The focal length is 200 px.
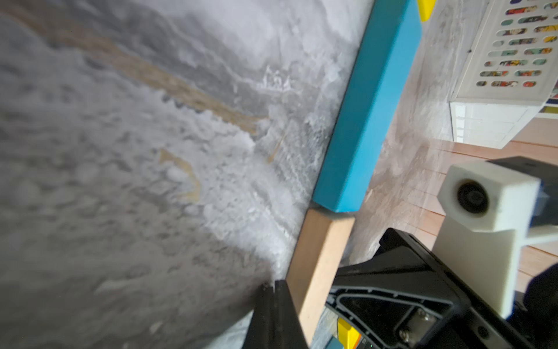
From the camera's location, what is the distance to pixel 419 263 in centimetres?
13.0

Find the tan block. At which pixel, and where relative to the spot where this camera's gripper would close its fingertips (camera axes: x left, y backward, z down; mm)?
(320, 256), offset (-22, 1, -15)

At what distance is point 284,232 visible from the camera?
0.312ft

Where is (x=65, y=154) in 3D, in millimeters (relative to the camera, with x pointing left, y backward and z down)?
(41, -38, -4)

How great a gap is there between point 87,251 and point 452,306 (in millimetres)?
171

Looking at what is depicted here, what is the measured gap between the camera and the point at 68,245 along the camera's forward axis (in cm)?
4.3

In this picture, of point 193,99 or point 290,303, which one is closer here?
point 193,99

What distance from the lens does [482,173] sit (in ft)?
0.332

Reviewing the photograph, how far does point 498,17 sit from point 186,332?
45.2 centimetres

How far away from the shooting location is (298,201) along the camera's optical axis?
0.095 meters

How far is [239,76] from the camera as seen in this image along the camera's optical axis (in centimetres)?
5.8

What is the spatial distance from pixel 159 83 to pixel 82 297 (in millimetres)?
51

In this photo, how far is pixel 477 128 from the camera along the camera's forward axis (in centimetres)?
37.7

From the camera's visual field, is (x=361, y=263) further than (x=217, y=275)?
Yes

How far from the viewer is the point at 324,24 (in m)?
0.073

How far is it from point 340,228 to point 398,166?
168 millimetres

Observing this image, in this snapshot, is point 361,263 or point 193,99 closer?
point 193,99

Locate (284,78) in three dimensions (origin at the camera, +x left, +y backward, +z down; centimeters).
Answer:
(-0.4, -6.8, -3.2)
